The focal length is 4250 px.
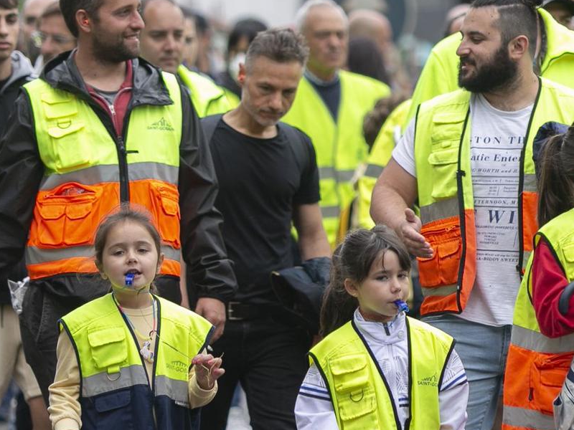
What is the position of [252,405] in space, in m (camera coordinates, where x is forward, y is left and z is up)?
(16.52, 0.14, -0.74)

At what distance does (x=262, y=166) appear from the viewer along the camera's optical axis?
54.9 ft

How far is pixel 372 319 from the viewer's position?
13.7 m

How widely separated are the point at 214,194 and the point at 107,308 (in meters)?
2.28

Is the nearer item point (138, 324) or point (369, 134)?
point (138, 324)

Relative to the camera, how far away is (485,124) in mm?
15464

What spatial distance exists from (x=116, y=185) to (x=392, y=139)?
364 cm

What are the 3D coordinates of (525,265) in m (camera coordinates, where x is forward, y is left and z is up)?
(15.32, -0.86, -0.18)

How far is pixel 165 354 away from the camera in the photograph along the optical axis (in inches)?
539

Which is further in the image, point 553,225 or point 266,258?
point 266,258

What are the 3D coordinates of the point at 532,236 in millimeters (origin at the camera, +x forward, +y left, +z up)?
(15435, -893, -79)

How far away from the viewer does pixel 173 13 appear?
68.0 feet

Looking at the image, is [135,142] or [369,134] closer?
[135,142]

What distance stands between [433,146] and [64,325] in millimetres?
2375

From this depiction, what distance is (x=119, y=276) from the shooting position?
13560 millimetres

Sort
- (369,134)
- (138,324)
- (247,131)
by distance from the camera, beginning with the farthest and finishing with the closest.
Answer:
(369,134) → (247,131) → (138,324)

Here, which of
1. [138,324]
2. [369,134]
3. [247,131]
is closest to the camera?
[138,324]

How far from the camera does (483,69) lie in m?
15.2

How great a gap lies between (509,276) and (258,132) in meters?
1.73

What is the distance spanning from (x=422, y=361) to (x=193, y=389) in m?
0.75

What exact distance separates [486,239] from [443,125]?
0.45 meters

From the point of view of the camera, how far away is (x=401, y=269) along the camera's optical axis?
1361 cm

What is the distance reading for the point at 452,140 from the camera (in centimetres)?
1549
